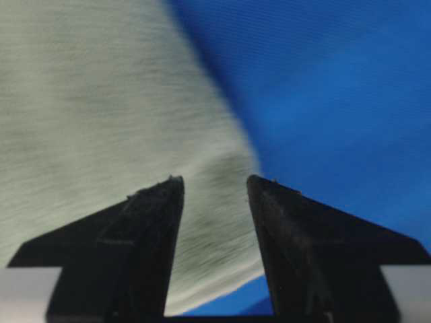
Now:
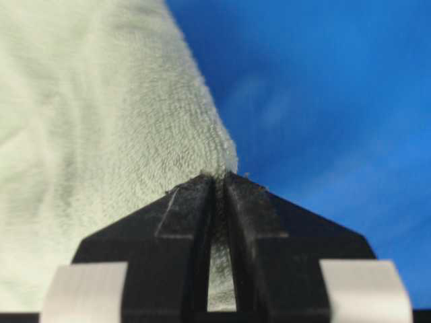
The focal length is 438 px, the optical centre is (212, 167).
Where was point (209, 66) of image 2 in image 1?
out of view
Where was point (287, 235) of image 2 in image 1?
on the gripper
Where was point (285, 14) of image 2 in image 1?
out of view
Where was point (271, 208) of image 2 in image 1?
on the gripper
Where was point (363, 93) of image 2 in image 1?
out of view
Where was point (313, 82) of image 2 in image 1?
out of view
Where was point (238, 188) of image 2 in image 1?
on the gripper
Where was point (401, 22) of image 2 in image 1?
out of view
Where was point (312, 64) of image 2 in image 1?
out of view
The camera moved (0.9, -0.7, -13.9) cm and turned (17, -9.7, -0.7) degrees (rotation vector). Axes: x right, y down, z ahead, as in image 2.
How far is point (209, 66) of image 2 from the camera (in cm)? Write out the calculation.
Same point in image 1: out of view, so can't triangulate
Estimated depth ≈ 30.9 cm
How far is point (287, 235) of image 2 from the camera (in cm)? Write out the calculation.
Same point in image 1: it moves with the camera, so can't triangulate
Estimated depth ≈ 9.5 cm
